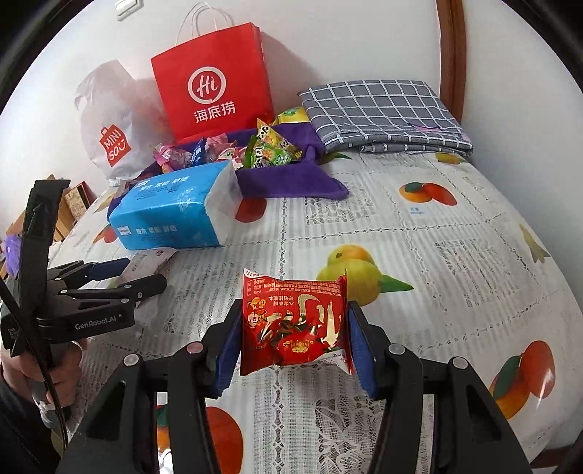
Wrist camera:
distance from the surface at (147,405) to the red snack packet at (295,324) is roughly 7.0 cm
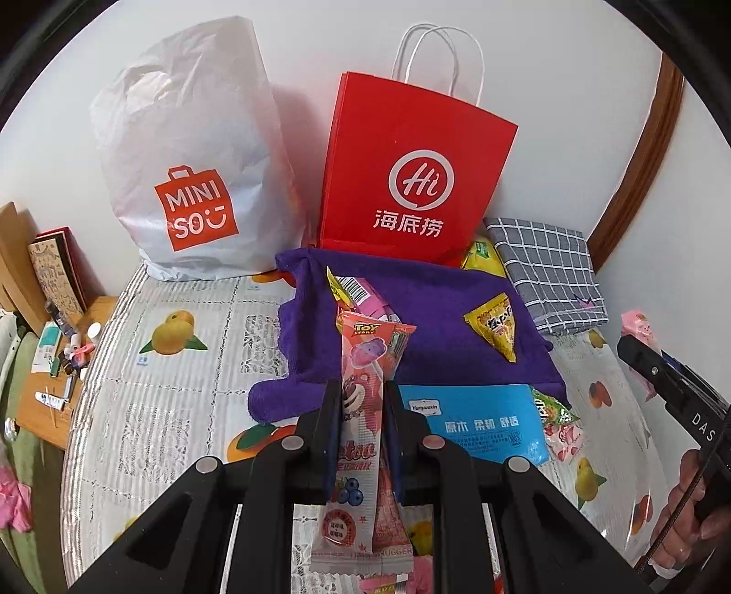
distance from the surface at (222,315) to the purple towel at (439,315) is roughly 27.7 cm
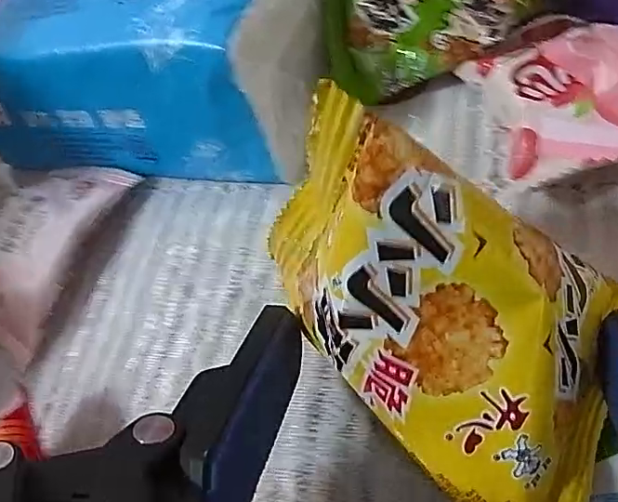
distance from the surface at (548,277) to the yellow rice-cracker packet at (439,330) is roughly 2.1 cm
